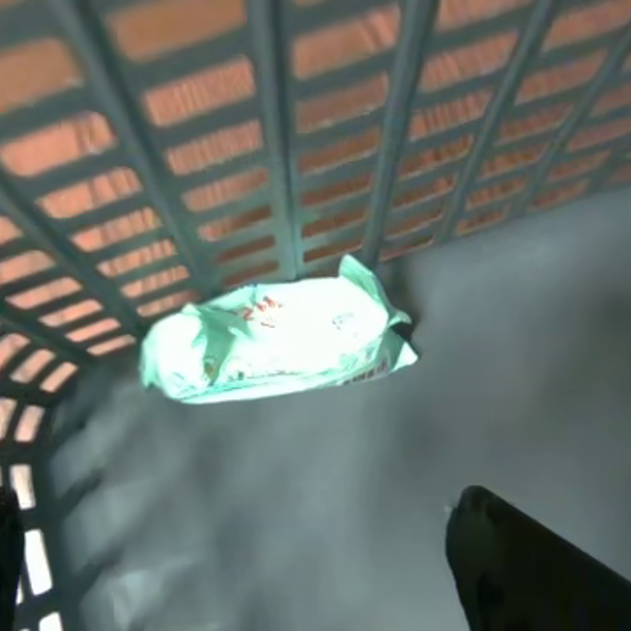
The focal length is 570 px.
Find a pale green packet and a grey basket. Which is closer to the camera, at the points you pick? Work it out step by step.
Pale green packet: pixel (279, 333), depth ≈ 23.9 cm
Grey basket: pixel (581, 316), depth ≈ 26.4 cm
Comparison: 23.9 < 26.4
Closer: pale green packet
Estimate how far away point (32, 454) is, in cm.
26.0
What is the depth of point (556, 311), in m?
0.27
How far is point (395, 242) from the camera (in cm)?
25.4
